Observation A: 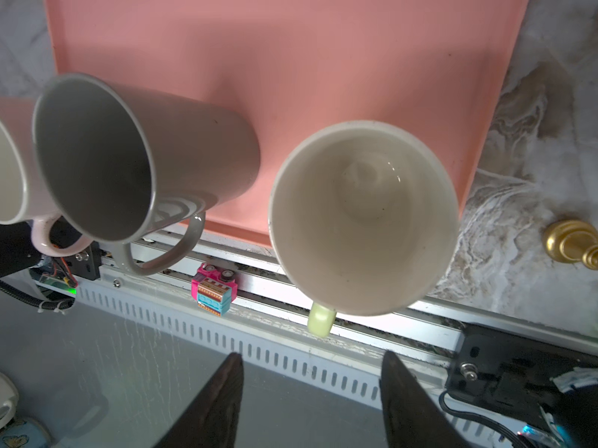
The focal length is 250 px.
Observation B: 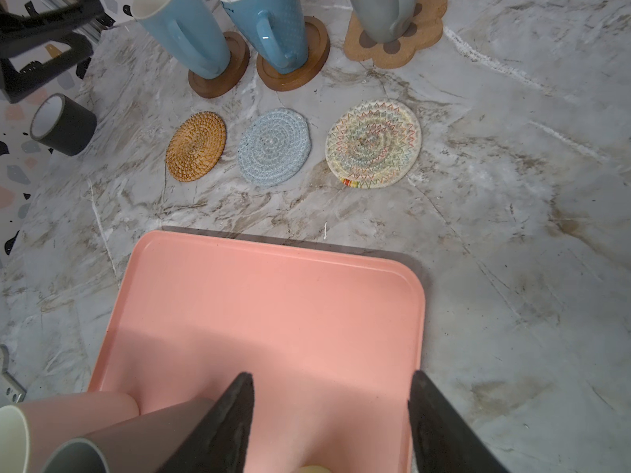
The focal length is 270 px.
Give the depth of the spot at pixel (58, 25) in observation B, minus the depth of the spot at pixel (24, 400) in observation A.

-324 millimeters

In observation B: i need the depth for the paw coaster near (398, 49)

308 millimeters

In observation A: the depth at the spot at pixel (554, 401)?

191 millimeters

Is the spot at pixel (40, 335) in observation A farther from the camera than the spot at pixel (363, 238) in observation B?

yes

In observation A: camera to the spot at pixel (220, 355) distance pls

310 millimeters

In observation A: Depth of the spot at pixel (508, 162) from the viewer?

169 millimeters

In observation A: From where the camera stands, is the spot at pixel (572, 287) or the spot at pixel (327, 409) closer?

the spot at pixel (572, 287)

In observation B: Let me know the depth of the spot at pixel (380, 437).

221 millimeters

